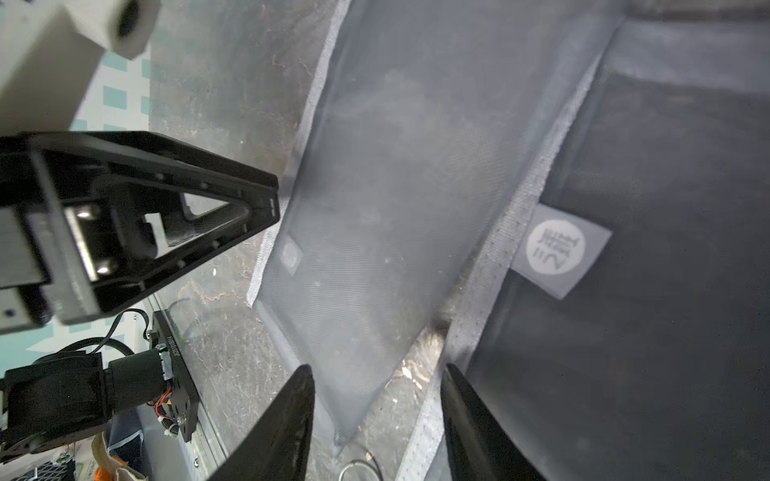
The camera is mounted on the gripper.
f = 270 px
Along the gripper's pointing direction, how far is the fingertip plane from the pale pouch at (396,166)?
6.1 centimetres.
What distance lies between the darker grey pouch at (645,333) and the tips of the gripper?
7.9 centimetres.
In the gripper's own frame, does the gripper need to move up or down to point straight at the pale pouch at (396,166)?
Up.
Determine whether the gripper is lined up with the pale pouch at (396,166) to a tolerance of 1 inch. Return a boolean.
False
